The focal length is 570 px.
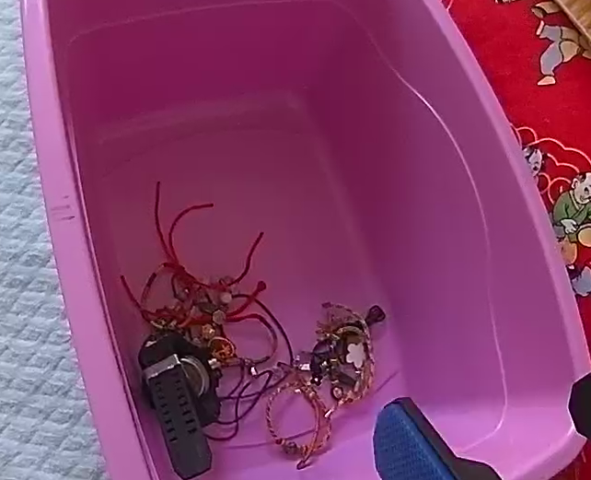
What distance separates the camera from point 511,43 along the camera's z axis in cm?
36.0

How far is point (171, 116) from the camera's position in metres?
0.46

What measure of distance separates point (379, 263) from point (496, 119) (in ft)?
0.58

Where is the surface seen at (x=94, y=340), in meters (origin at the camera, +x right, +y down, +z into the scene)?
(-0.081, 0.041, 0.217)

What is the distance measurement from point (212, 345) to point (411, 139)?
0.21m

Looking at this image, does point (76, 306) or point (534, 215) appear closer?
point (76, 306)

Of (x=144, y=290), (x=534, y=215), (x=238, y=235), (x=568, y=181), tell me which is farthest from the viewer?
(x=238, y=235)

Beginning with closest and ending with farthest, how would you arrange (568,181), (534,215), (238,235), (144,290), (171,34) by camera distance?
(534,215), (568,181), (171,34), (144,290), (238,235)

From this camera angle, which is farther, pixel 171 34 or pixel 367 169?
pixel 367 169

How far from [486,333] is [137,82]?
31.0 cm

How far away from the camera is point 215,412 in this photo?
39.1 centimetres

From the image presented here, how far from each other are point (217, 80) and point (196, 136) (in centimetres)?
5.1

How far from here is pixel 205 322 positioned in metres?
0.41

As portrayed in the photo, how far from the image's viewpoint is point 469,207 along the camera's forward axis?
0.35m

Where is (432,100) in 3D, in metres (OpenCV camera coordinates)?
(0.094, -0.090, 0.363)

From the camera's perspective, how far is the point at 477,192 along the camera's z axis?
0.34 meters

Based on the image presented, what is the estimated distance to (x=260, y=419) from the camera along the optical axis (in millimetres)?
406

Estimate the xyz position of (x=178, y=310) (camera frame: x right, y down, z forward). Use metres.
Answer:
(-0.086, 0.052, 0.412)

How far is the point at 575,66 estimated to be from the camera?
1.102ft

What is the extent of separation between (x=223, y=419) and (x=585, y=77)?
349mm

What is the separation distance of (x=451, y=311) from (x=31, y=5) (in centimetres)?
32.9

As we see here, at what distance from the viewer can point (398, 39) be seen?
1.230ft
